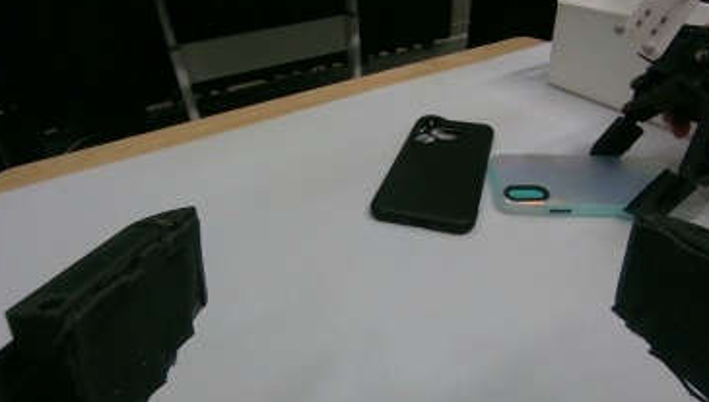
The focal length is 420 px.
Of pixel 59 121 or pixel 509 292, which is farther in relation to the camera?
pixel 59 121

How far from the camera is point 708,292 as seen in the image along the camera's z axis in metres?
0.068

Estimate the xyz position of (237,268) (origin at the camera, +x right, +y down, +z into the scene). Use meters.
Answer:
(-0.076, 0.045, 0.280)

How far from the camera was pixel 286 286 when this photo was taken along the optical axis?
0.264 meters

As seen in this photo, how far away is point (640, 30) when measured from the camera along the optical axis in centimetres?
25.7

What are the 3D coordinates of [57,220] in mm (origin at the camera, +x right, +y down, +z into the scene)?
(-232, 15, 337)

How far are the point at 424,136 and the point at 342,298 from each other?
195 millimetres

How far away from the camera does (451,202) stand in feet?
1.011

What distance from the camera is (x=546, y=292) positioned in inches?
9.69

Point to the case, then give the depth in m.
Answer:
(436, 171), 0.343 m

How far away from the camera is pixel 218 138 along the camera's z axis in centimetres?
43.7

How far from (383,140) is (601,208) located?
0.201 meters

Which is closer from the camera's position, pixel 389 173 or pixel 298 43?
pixel 389 173

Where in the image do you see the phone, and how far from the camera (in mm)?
(581, 183), 325 mm

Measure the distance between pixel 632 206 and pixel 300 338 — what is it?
242 mm

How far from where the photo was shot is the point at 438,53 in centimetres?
258.4

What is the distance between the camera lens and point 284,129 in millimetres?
449

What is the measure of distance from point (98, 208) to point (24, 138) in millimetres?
1506

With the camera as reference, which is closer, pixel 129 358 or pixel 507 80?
pixel 129 358
